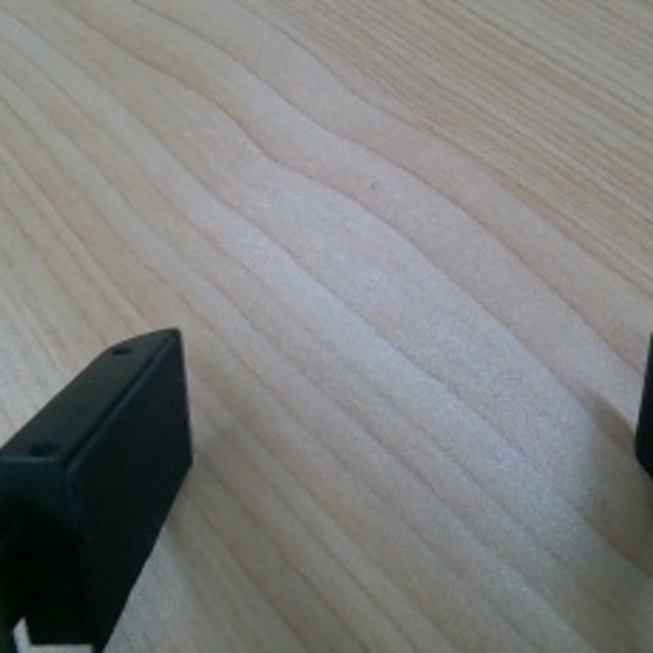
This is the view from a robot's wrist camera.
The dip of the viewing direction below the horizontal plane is 61 deg.
